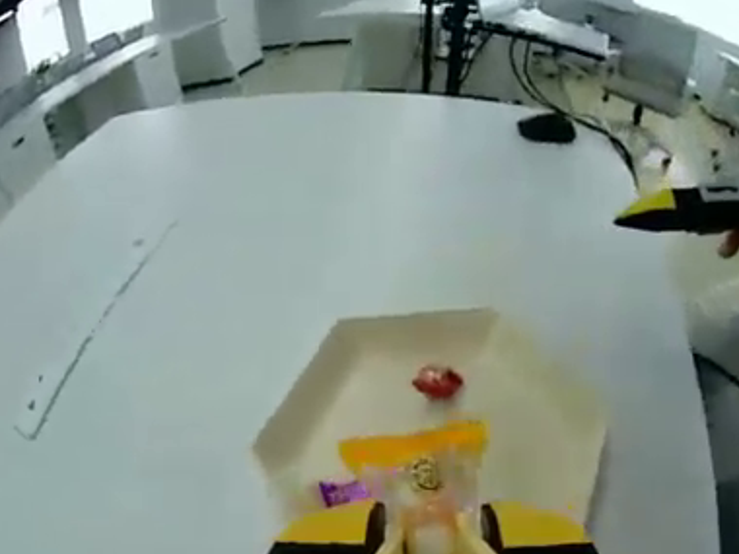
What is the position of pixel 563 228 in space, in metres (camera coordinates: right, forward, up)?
(0.206, 0.408, 0.057)

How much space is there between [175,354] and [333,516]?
287mm

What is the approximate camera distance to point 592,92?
288.0 cm

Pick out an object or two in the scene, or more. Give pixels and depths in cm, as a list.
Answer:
- tray (547, 420): 24.7 cm

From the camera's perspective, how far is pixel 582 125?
0.616 metres

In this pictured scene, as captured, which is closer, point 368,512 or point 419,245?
point 368,512

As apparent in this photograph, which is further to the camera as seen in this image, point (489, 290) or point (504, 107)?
point (504, 107)

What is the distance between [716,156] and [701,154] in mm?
193

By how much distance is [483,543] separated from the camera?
7.3cm

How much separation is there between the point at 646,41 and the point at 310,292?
2.824m

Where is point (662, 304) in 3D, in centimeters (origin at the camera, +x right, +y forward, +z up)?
(27.7, 32.1, -1.9)

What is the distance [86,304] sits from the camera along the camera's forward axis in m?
0.391

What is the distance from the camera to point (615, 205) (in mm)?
439

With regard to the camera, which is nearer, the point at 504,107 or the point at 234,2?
the point at 504,107

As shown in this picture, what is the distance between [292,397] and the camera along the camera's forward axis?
255 mm

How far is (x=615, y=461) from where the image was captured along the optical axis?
0.735ft

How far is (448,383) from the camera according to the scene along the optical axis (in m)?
0.260

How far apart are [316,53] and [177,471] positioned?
466.2 centimetres
